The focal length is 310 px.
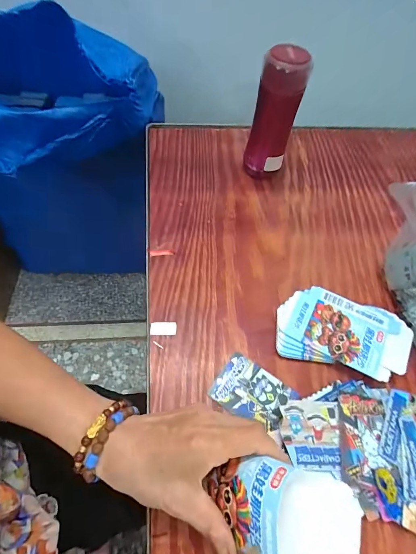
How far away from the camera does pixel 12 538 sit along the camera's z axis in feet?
0.871

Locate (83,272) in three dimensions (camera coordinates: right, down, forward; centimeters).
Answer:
(-47.3, -1.8, 116.0)

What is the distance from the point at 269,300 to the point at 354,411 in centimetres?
15.9

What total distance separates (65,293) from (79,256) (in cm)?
17.8

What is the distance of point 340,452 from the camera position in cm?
30.6

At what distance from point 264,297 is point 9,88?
2.791ft

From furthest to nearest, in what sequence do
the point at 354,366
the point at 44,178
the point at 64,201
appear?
1. the point at 64,201
2. the point at 44,178
3. the point at 354,366

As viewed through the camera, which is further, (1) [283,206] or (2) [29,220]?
(2) [29,220]

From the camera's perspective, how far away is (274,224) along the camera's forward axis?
1.632 ft

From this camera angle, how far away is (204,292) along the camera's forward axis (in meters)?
0.416

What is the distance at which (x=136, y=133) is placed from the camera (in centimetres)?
62.3

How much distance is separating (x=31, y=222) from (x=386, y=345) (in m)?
0.911

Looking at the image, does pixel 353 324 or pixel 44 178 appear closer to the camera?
pixel 353 324

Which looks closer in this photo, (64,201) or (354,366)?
(354,366)

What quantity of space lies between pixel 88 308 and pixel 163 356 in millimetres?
818

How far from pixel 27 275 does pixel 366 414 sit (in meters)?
1.173

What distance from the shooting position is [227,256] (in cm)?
45.9

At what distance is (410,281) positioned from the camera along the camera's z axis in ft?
1.277

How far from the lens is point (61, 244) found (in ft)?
3.173

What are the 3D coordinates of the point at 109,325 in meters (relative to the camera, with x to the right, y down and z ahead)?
(-0.345, 0.169, 1.064)

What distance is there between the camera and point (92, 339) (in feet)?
3.389

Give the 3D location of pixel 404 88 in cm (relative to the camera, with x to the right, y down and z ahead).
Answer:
(39.2, -37.6, 60.7)

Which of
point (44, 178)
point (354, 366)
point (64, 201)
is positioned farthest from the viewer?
point (64, 201)
